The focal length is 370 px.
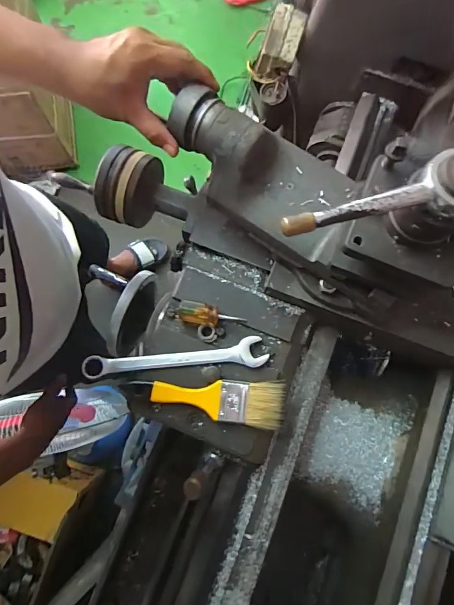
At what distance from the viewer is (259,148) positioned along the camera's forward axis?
1.226 feet

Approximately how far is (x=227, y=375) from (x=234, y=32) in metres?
1.879

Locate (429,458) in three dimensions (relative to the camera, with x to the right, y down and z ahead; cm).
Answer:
(25.4, 19.5, 46.5)

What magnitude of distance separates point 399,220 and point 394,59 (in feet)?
1.217

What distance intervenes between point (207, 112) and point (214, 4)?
1788 mm

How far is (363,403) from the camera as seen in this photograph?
1.821 ft

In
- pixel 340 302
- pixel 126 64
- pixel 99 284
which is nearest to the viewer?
pixel 126 64

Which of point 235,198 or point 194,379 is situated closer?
point 235,198

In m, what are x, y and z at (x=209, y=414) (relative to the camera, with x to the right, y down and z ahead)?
(-0.021, 0.132, 0.438)

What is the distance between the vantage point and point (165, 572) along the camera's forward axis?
0.573 m

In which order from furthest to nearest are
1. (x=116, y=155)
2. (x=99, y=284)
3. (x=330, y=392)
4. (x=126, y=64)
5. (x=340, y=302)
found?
1. (x=99, y=284)
2. (x=330, y=392)
3. (x=116, y=155)
4. (x=340, y=302)
5. (x=126, y=64)

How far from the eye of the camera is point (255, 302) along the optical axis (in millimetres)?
479

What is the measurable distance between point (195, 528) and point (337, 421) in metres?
0.258

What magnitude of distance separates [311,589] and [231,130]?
87.4cm

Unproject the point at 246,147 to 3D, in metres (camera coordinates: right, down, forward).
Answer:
(0.019, -0.154, 0.368)

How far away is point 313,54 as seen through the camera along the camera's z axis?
0.573 meters

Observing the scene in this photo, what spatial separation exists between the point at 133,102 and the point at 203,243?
0.177 meters

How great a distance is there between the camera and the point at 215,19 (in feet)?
5.688

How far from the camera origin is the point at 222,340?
1.536ft

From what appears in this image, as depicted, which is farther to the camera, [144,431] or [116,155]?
[144,431]

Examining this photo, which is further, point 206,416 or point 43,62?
point 206,416

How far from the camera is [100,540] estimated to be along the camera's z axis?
111.3 cm

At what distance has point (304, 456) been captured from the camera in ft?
1.730
